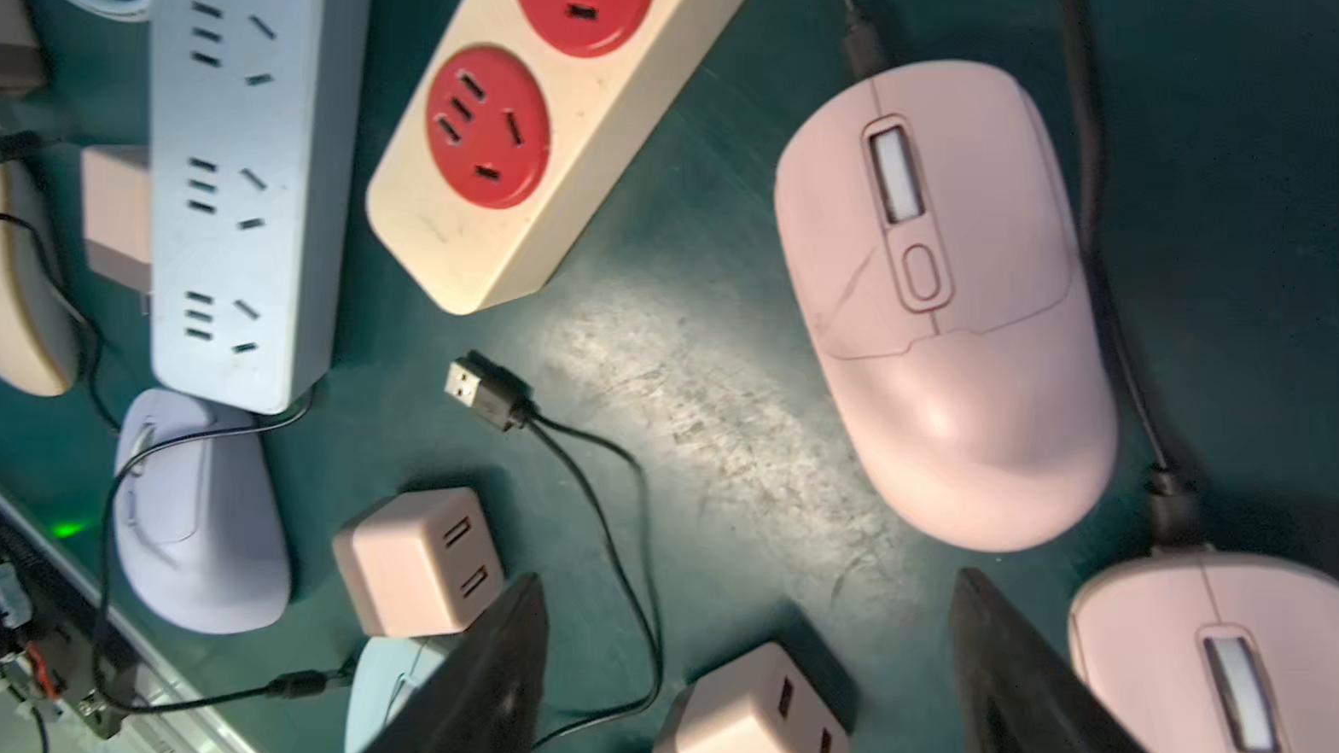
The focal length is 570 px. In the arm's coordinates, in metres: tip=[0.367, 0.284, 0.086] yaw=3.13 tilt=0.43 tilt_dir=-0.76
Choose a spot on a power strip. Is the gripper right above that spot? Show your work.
Power strip: at (482, 200)
Where the gripper would land: (835, 439)
Gap right in the image ~ -0.087 m
Gap up in the image ~ 0.062 m
Image right, in the arm's axes = (cos(yaw), sin(yaw)) = (cos(3.13), sin(3.13)) = (-1.000, 0.012)
Image up, in the arm's axes = (-sin(yaw), cos(yaw)) = (-0.012, -1.000)
Move = gap right * image right + gap up * image up = -0.087 * (-1.000, 0.012) + 0.062 * (-0.012, -1.000) = (0.086, -0.063) m
Target = tip + move = (0.367, 0.284) + (0.086, -0.063) = (0.453, 0.221) m
Distance to move = sqrt(0.086**2 + (-0.063)**2) = 0.107 m
Lined up (within 0.02 m)? 0.107 >= 0.02, so no
